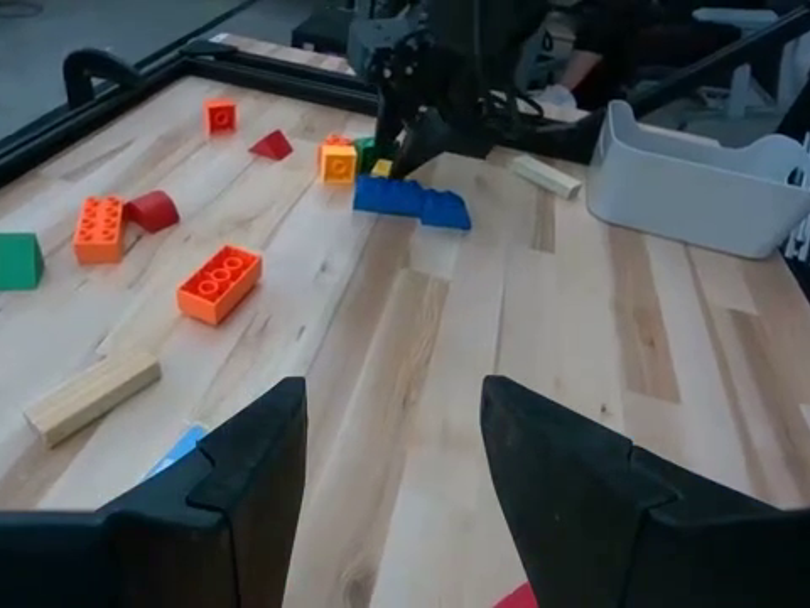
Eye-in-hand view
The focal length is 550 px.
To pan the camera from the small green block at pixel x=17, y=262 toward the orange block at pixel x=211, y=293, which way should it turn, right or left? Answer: right
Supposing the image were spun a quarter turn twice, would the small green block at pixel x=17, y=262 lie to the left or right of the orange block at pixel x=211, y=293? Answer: right
